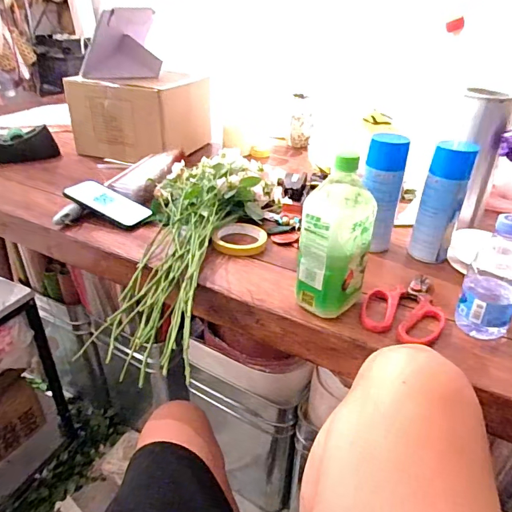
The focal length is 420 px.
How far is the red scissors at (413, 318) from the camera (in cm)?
59.4
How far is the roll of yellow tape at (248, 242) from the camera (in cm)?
74.4
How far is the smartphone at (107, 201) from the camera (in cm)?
81.7
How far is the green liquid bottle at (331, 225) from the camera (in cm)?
54.4
